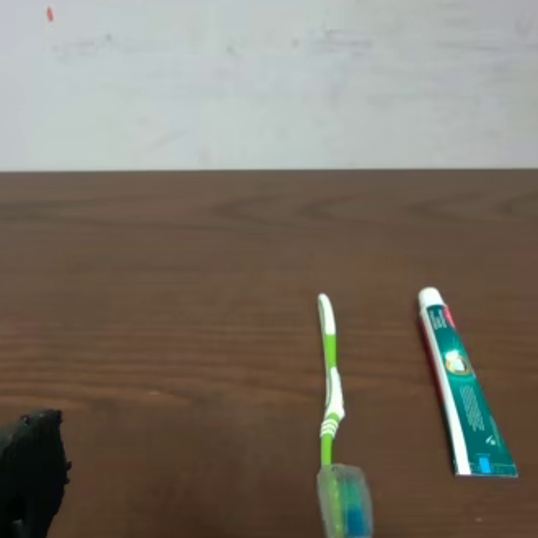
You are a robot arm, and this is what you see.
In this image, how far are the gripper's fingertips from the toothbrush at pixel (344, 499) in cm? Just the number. 18.0
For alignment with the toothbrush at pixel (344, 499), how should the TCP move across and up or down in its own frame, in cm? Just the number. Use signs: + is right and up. [1.9, -14.8]
